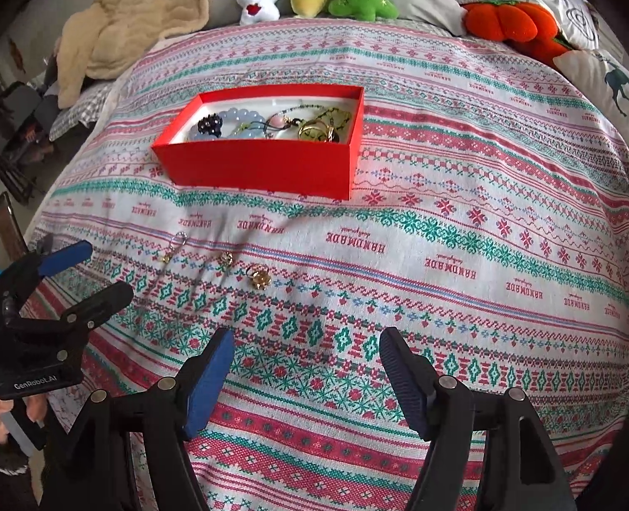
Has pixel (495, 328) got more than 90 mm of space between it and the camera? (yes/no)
Yes
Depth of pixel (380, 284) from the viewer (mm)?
165 mm
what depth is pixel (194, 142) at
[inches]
6.9 in
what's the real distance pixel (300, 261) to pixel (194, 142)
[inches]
5.1 in
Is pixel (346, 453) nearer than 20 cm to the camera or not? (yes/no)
Yes
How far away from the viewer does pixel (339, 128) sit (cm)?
18.5 cm
